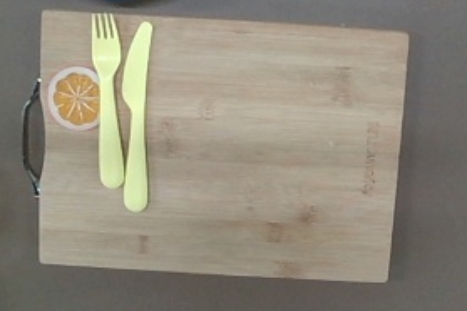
The real-world width of the bamboo cutting board is close to 32.3 cm.
